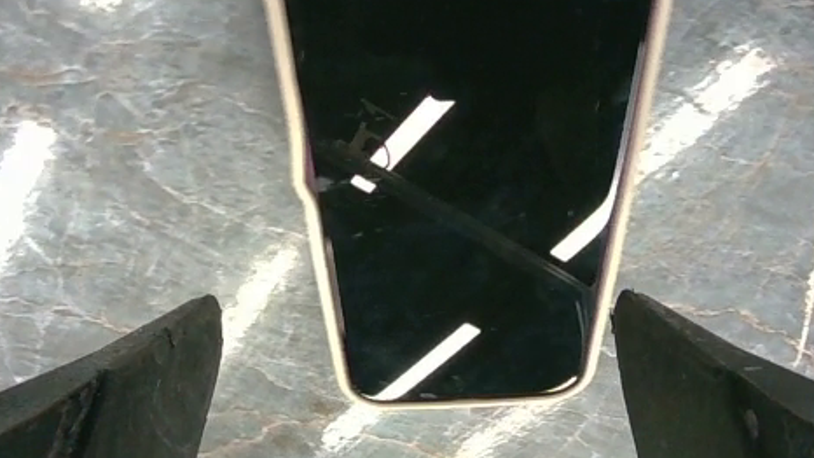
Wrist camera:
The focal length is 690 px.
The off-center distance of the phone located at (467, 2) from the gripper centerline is 1 centimeter to the right.
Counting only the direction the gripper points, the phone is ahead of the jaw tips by 3 centimeters.
